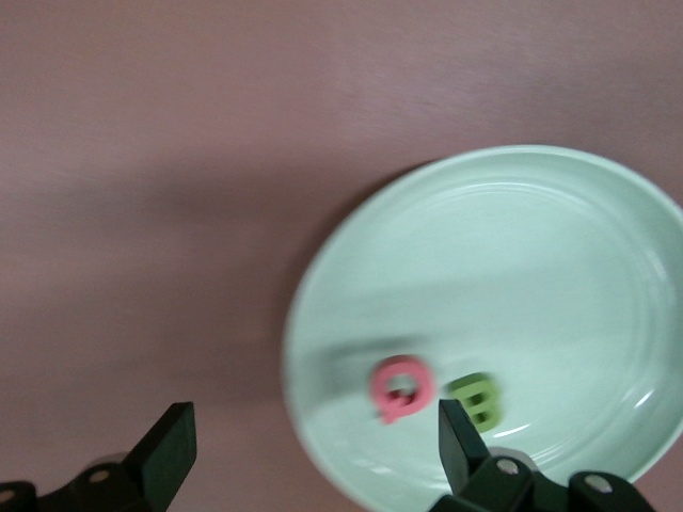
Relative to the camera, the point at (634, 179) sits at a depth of 6.7 in.
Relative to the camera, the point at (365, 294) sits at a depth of 8.0 in.
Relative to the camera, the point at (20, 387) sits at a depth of 8.6 in.
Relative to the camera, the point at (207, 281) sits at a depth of 8.1 in.
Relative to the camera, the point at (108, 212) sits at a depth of 7.7 in.
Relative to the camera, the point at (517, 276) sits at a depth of 8.0 in.
